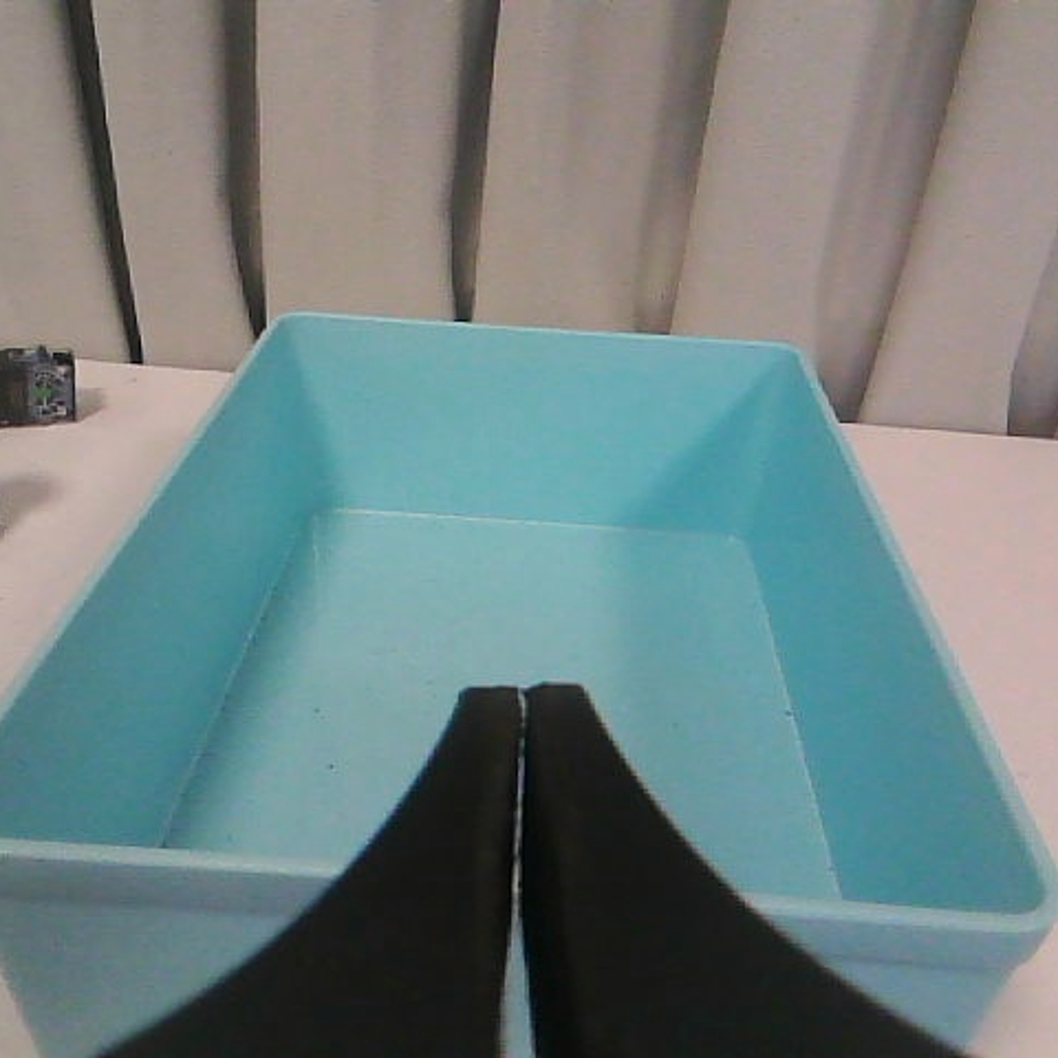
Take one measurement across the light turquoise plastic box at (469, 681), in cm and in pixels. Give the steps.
True size ≈ 23.6 cm
Edges: (16, 689), (955, 673)
Size in the image = sqrt((955 - 16)^2 + (689 - 673)^2) = 939 px
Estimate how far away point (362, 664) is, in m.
0.427
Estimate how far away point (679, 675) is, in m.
0.431
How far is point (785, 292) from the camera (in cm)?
61.2
